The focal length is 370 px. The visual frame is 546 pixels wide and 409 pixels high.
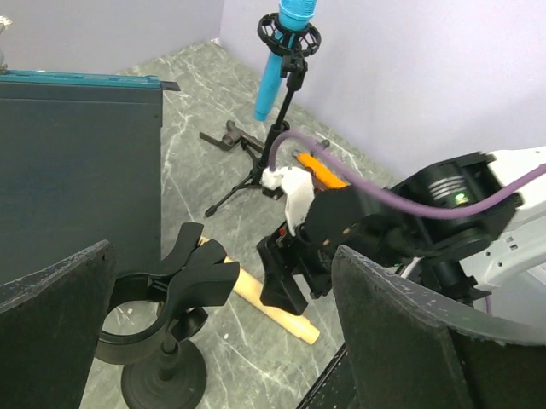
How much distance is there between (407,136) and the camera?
0.800 m

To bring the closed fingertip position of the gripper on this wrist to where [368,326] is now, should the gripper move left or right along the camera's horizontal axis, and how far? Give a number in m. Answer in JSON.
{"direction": "right", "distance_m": 0.048}

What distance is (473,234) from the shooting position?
324 millimetres

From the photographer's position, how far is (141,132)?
0.384 metres

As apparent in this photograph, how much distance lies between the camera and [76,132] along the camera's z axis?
361 millimetres

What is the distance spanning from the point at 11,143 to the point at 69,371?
334 mm

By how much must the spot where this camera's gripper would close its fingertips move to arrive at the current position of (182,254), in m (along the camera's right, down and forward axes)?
(-0.037, 0.013, 0.080)

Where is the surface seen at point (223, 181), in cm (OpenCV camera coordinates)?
(-9.4, -4.4, 69.0)

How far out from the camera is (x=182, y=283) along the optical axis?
0.222m

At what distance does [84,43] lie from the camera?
681 mm

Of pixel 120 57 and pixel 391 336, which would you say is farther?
pixel 120 57

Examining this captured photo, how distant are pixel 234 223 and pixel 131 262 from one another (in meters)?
0.220

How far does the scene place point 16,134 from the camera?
1.120 feet

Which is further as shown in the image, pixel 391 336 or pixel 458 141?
pixel 458 141

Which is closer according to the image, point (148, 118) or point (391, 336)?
point (391, 336)

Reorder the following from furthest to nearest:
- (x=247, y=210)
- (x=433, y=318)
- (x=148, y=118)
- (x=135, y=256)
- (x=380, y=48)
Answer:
1. (x=380, y=48)
2. (x=247, y=210)
3. (x=135, y=256)
4. (x=148, y=118)
5. (x=433, y=318)

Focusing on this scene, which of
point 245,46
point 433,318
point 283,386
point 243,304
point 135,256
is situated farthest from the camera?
point 245,46

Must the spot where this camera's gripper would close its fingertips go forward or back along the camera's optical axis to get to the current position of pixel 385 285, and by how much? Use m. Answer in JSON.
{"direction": "back", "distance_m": 0.046}

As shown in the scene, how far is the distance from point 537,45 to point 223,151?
53.5 centimetres

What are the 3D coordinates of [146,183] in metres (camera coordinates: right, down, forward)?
(-0.146, -0.024, 0.413)

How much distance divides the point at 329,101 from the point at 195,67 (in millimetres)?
328

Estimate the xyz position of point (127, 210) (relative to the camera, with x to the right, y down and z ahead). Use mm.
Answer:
(-172, 7, 422)

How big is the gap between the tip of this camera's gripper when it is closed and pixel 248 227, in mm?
498

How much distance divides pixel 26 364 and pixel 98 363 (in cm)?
44.7

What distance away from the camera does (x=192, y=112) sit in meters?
0.776

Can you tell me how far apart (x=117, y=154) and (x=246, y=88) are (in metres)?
0.543

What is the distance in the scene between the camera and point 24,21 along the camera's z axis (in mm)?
569
